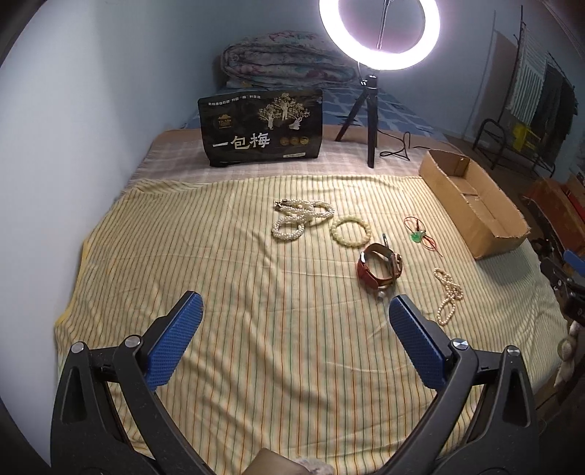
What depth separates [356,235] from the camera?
322 mm

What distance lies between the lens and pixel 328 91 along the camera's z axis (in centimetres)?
98.1

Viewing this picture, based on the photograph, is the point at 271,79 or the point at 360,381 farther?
the point at 271,79

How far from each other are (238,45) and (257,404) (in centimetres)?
125.2

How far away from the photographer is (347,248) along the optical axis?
30.6 centimetres

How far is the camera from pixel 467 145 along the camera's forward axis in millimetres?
1565

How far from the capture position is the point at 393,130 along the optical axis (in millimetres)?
663

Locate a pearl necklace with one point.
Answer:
(448,294)

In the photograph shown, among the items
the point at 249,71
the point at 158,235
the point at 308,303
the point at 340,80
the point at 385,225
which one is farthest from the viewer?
the point at 340,80

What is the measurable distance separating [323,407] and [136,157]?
23.51 inches

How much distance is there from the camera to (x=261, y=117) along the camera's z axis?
15.12 inches

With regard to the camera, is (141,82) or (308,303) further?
(141,82)

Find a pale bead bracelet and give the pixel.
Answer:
(350, 230)

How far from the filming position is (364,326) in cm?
23.2

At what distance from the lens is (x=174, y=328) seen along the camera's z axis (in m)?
0.078

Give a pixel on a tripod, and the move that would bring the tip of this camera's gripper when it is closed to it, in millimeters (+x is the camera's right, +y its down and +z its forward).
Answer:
(372, 109), offset (169, -292, 279)

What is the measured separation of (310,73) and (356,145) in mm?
736

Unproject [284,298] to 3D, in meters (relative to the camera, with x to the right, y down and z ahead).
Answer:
(-0.010, 0.078, 0.253)

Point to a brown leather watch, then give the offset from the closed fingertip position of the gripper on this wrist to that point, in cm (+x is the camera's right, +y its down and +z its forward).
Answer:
[379, 266], offset (11.7, 1.4, 15.7)

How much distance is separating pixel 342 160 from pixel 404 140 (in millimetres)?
281

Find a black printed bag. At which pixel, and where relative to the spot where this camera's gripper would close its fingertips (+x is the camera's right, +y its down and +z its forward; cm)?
[262, 128], offset (-5.9, -23.0, 26.8)

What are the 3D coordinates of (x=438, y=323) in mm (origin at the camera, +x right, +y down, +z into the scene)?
(188, 120, 229)

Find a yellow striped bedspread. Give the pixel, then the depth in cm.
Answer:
(219,256), 28.5 cm
